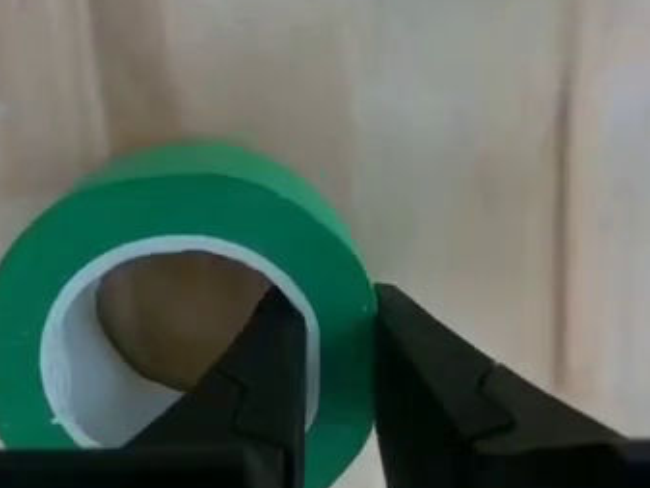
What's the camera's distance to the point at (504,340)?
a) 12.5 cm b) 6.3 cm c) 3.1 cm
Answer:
a) 12.5 cm
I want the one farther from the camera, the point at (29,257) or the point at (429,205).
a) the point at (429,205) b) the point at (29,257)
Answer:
a) the point at (429,205)
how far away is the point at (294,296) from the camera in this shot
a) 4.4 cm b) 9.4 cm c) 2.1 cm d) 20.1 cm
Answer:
b) 9.4 cm
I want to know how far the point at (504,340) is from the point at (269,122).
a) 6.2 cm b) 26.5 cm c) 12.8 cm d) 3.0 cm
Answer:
a) 6.2 cm
